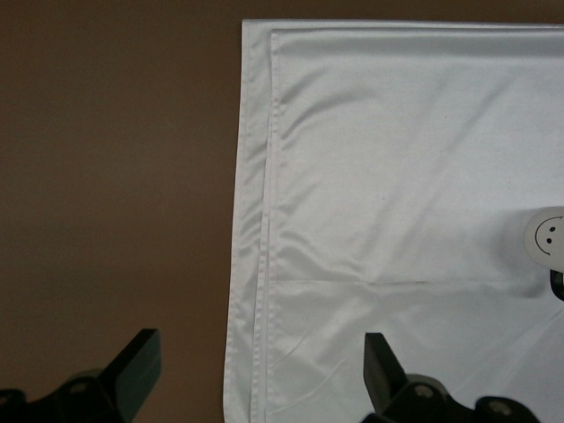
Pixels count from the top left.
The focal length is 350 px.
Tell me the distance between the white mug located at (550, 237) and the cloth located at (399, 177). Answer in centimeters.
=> 19.5 centimeters
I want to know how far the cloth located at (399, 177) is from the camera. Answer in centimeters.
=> 49.1 centimeters
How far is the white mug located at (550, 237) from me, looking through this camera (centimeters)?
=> 41.7 centimeters
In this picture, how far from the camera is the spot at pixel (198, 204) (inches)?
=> 20.4 inches
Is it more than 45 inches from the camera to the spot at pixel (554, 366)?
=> no
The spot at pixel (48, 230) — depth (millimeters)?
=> 538 millimeters
